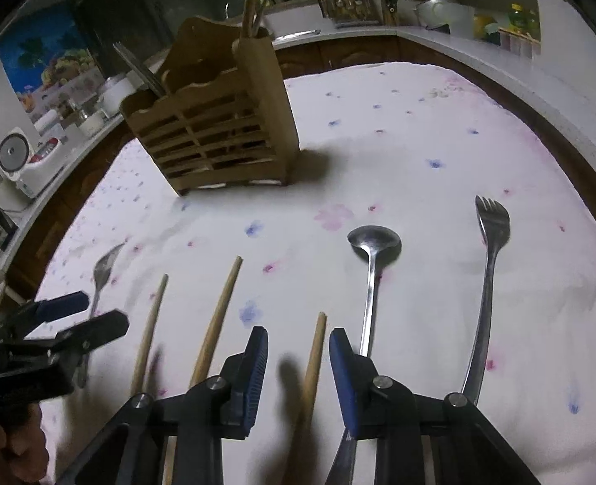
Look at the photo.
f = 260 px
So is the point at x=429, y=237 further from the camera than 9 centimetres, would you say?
Yes
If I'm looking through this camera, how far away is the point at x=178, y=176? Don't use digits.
Twenty-six centimetres
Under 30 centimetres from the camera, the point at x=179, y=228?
Yes
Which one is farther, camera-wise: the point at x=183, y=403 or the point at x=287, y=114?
The point at x=287, y=114
